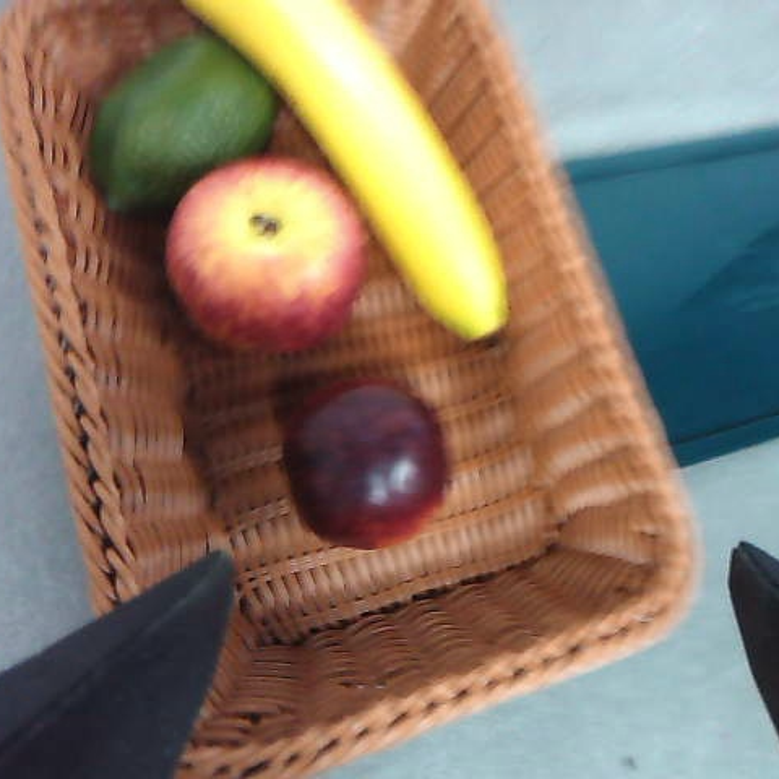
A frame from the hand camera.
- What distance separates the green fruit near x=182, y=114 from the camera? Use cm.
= 27.2
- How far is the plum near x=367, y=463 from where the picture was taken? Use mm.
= 244
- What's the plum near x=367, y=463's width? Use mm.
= 59
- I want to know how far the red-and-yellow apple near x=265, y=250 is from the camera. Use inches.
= 9.7
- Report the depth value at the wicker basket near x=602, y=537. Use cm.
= 28.9
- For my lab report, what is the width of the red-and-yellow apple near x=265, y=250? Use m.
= 0.067
